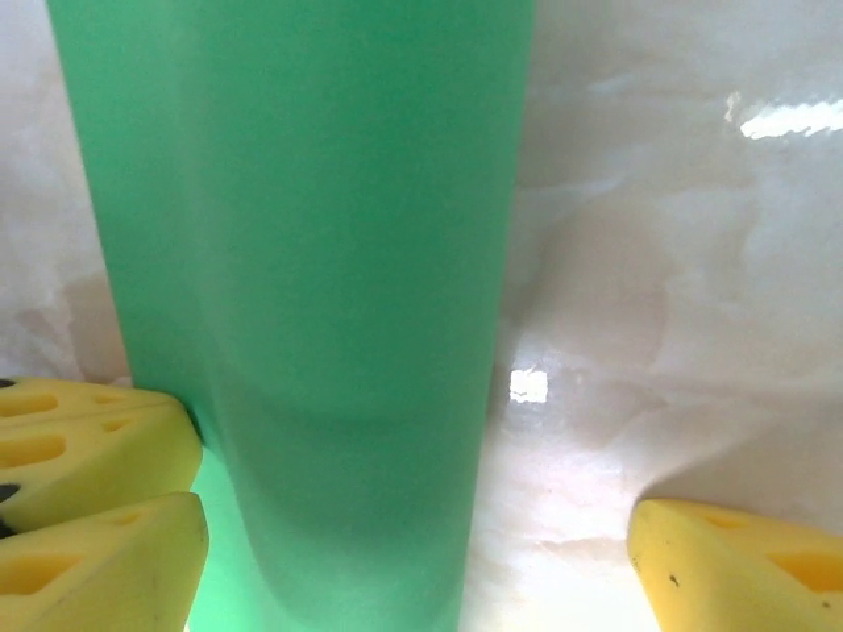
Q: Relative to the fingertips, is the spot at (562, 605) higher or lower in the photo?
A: The spot at (562, 605) is lower in the photo.
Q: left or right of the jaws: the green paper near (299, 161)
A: Left, no doubt.
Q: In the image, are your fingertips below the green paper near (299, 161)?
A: Yes.
